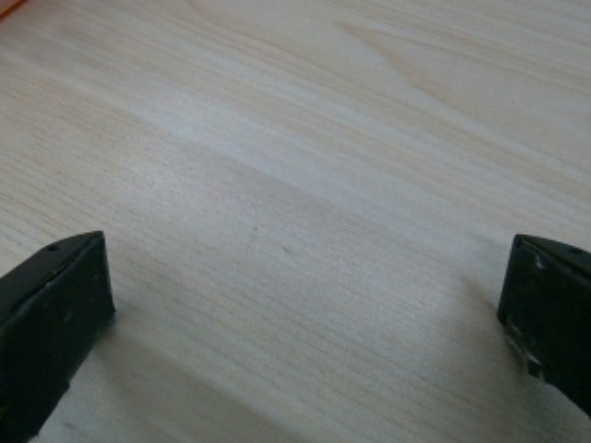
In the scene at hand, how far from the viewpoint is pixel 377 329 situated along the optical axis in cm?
12.2

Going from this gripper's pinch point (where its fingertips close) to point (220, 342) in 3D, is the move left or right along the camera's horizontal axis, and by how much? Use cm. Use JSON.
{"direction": "left", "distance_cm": 2.4}

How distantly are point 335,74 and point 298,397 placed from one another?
0.411 ft

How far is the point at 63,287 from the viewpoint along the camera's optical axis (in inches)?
2.80

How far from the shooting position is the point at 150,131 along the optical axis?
0.152 m

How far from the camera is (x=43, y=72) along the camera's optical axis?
0.164 meters

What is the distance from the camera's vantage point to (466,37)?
0.598ft

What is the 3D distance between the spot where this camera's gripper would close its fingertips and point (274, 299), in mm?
23

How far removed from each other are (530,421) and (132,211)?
13.6 cm

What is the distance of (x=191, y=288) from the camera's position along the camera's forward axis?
125mm

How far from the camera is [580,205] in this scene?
0.476 feet

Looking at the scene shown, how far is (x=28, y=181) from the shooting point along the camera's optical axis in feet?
0.459

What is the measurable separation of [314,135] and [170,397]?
0.336 ft

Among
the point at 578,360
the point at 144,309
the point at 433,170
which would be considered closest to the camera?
the point at 578,360

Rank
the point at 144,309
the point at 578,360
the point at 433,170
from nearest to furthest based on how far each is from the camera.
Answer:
the point at 578,360
the point at 144,309
the point at 433,170

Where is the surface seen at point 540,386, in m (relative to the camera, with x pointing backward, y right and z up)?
(-0.117, 0.069, -0.047)

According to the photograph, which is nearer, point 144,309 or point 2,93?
point 144,309

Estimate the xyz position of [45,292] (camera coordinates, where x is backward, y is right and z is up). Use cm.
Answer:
(-6.5, -4.3, -1.2)

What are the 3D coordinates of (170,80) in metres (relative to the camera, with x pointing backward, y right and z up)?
(-0.164, -0.052, 0.059)

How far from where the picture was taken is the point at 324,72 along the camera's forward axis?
0.169 meters

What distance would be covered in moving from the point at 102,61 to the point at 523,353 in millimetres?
190

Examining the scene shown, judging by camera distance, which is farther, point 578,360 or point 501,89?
point 501,89

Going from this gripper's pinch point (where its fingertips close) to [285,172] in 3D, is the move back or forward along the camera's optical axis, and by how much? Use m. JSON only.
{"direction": "forward", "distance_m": 0.033}

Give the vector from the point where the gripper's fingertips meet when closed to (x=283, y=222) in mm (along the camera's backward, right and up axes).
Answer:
(-24, -6, 6)

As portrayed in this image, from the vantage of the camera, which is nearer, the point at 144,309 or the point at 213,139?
the point at 144,309

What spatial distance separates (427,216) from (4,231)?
0.476 feet

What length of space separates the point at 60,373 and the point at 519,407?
116mm
